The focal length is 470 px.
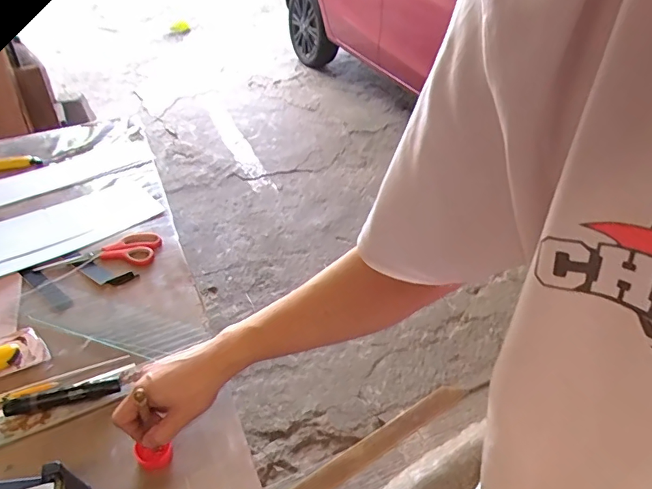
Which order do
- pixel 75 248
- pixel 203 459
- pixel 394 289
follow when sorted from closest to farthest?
pixel 394 289
pixel 203 459
pixel 75 248

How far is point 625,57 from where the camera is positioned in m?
0.181

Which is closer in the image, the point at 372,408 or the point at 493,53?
the point at 493,53

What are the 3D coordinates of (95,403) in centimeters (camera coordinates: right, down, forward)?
(-28.8, 19.8, 55.8)

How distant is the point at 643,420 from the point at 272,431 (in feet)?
4.188

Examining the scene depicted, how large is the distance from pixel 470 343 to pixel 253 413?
2.512ft

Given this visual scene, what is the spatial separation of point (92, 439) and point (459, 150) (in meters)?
0.532

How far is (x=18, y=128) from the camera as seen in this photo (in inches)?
73.17

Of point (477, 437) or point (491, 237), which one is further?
point (477, 437)

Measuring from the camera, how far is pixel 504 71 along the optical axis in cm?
21.8

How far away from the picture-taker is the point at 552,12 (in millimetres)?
196

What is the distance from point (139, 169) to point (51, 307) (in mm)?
409

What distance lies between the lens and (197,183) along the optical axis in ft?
7.747

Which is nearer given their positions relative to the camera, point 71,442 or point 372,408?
point 71,442

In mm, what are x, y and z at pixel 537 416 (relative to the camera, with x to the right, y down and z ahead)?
(116, 95, 269)

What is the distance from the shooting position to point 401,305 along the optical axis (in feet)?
1.469

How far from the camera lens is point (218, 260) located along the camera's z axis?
1.895 m

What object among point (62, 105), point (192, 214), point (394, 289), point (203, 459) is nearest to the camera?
point (394, 289)

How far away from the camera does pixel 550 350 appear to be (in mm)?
249

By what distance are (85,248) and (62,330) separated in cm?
18.3

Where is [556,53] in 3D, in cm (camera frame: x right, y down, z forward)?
(9.6, -8.0, 20.4)

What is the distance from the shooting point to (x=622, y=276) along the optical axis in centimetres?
21.3

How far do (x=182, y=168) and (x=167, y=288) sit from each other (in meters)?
1.881
